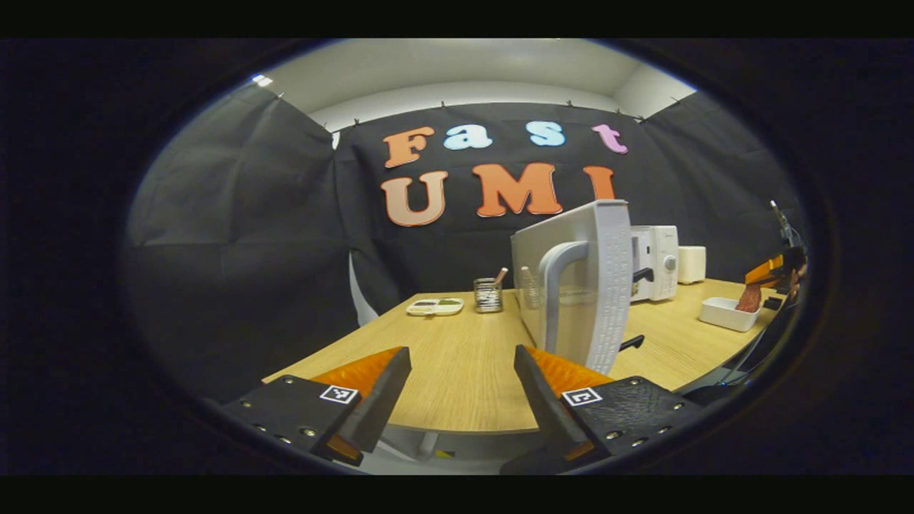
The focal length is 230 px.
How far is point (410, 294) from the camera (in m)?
1.118
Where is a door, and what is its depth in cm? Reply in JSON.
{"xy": [600, 285], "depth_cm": 13.8}
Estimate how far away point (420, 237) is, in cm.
103.2
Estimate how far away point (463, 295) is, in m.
0.858
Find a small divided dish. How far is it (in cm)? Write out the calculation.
Pixel: (435, 307)
Opposite edges: (406, 307), (463, 306)
Span in the image = √((463 - 406)² + (307 - 306)²) = 57 px
Actual span ≈ 17.1 cm
Depth = focal length · actual span / span in the image = 230 · 17.1 / 57 = 69.0 cm
